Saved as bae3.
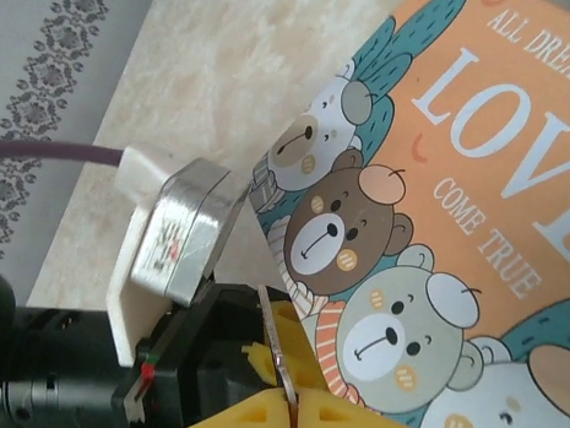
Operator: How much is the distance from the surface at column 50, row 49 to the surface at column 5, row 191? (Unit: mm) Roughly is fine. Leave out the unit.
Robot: 213
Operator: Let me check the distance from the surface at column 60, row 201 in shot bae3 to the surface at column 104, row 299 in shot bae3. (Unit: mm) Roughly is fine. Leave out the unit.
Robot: 318
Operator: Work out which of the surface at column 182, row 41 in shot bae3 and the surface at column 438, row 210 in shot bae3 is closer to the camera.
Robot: surface at column 438, row 210 in shot bae3
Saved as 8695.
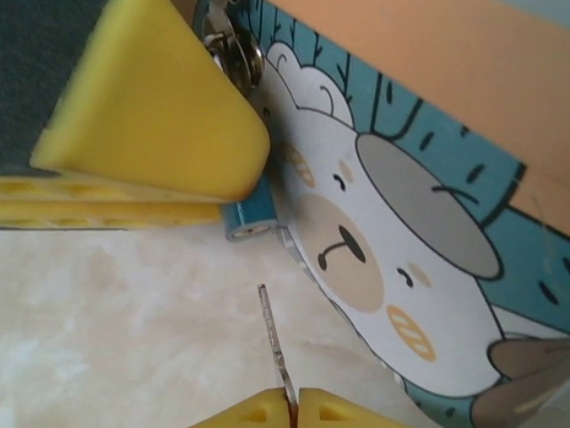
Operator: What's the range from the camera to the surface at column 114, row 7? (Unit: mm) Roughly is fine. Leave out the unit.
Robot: 72
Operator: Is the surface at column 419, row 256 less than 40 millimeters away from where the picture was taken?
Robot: no
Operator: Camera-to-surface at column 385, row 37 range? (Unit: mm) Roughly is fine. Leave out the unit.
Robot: 71
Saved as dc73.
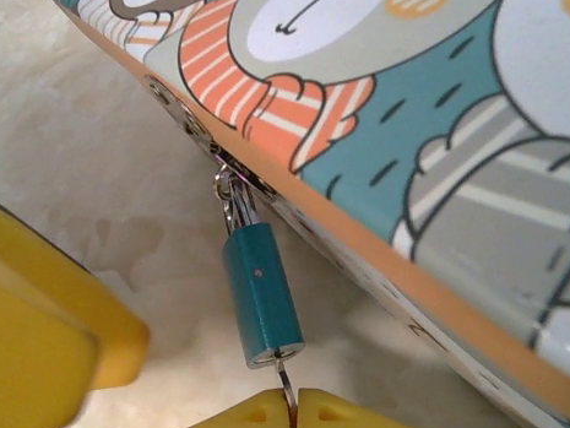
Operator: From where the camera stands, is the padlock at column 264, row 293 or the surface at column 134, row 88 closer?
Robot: padlock at column 264, row 293
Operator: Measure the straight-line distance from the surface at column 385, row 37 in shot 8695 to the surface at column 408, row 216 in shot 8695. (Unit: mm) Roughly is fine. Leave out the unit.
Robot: 28
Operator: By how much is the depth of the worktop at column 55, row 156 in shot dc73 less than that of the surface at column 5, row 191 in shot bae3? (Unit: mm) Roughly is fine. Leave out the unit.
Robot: 449
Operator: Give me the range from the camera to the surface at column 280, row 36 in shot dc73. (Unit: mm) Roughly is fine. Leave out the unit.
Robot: 68
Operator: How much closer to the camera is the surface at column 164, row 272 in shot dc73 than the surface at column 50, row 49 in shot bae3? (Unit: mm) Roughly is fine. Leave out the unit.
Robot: 537
